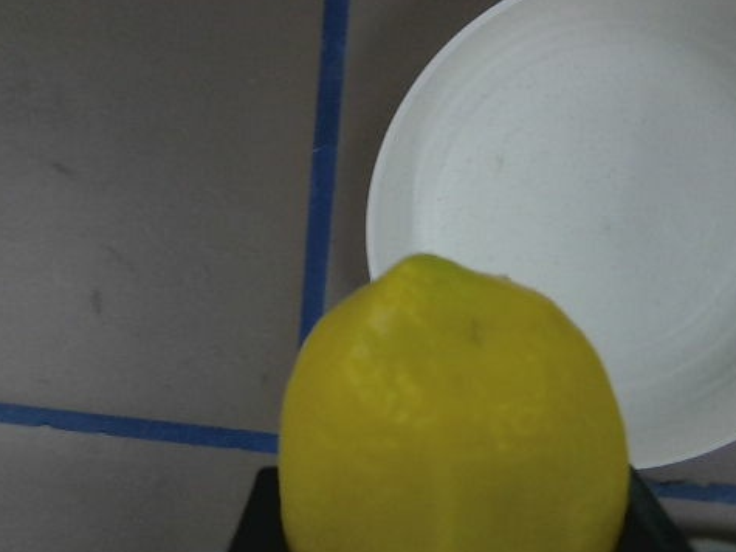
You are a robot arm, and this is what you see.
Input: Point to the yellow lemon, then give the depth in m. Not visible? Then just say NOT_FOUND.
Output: (454, 441), 0.126 m
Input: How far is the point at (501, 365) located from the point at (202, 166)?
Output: approximately 0.202 m
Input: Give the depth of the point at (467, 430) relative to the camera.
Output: approximately 0.126 m
